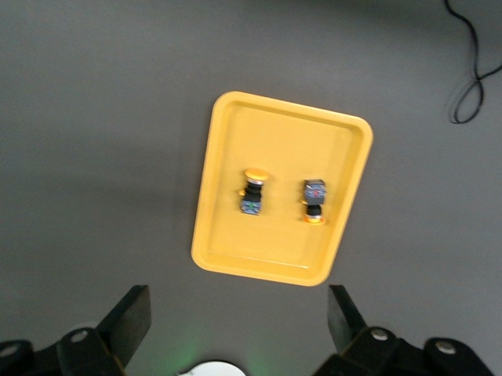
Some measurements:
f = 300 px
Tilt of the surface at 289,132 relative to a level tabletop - 0 deg
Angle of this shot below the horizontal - 71 deg
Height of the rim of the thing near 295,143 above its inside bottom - 2.8 centimeters
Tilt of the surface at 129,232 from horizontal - 0 deg
